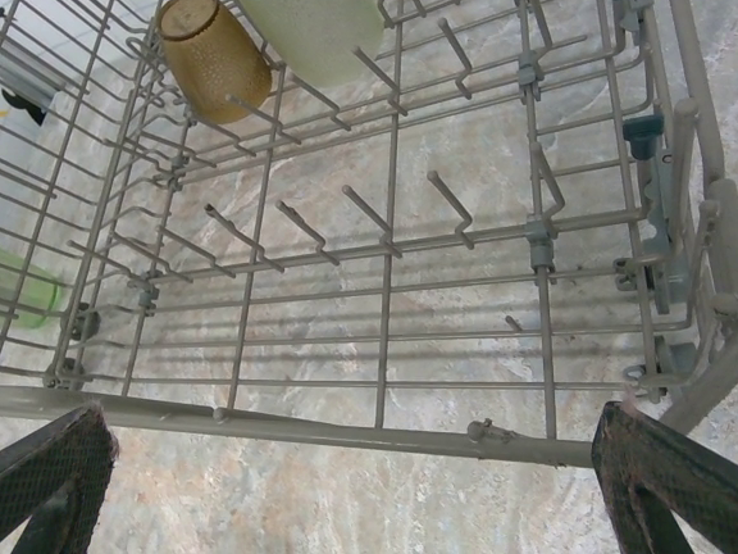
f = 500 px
Q: Compute the x-y correction (tool frame, no approach) needed to point the gripper at the pale green translucent plastic tumbler at [305, 0].
Options: 0.027m to the right; 0.075m up | 0.027m to the right; 0.075m down | 0.027m to the left; 0.075m down | 0.027m to the left; 0.075m up
A: 0.027m to the left; 0.075m up
Q: How much more forward travel do the fingers need to be level with the amber cup at [214, 60]?
Options: 0.316m | 0.578m
A: 0.316m
Q: how to center the jaws on the amber cup at [214, 60]? left or right, up or down, how much
Options: 0.098m to the right; 0.036m down | 0.098m to the right; 0.036m up | 0.098m to the left; 0.036m up | 0.098m to the left; 0.036m down
A: 0.098m to the left; 0.036m up
